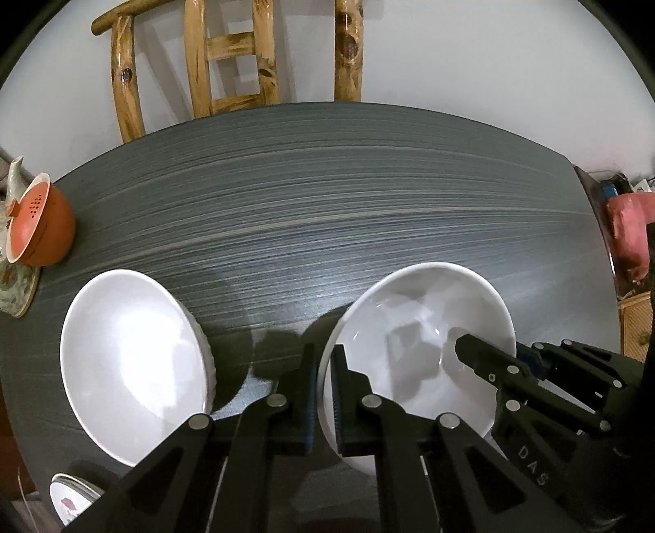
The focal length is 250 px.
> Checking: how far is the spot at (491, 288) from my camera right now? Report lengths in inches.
4.1 in
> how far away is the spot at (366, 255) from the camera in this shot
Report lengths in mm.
188 mm
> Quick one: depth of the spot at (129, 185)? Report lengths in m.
0.177 m
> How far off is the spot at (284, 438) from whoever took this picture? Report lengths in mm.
63 mm
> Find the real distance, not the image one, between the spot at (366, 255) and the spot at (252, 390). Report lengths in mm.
128 mm
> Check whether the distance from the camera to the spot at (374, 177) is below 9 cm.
no
